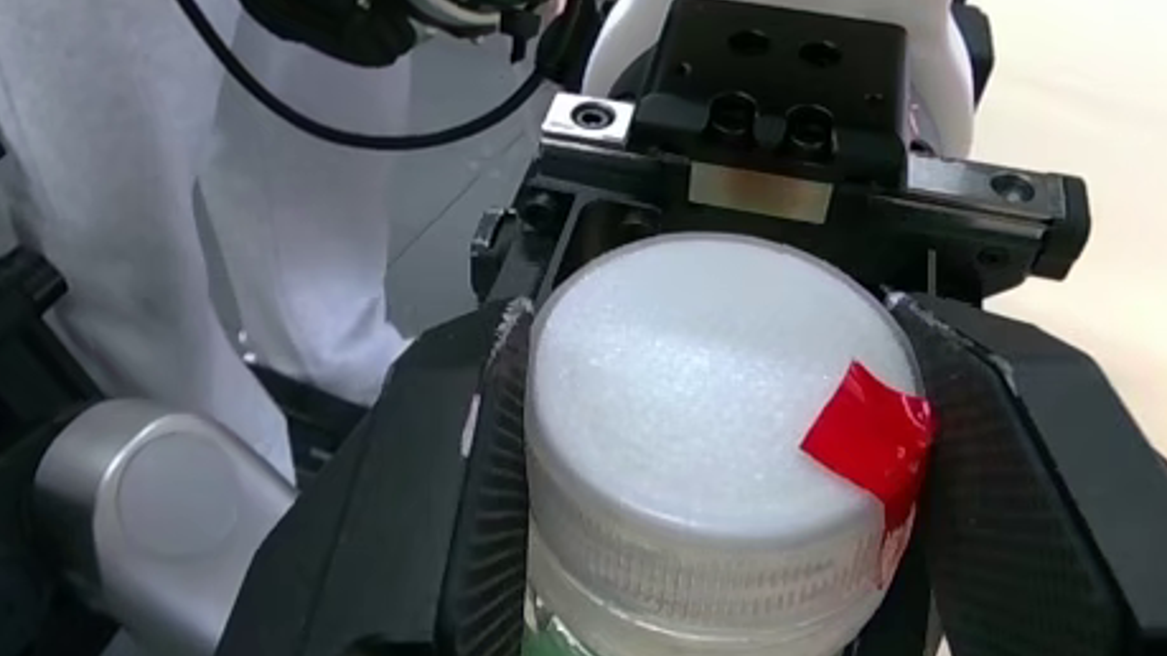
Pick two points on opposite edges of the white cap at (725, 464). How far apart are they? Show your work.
Physical span ≈ 2.9 cm
Edge pixels: (527, 429), (859, 489)
Span in pixels = √((859 - 527)² + (489 - 429)²) = 337 px
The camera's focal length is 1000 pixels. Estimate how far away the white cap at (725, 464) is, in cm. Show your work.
Depth = focal length · physical span / span in pixels = 1000 · 2.9 / 337 = 8.6 cm
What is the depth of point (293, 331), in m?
1.005
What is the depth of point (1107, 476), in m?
0.065
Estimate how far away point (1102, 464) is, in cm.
6.6
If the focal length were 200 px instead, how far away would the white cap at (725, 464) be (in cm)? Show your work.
Depth = focal length · physical span / span in pixels = 200 · 2.9 / 337 = 1.7 cm
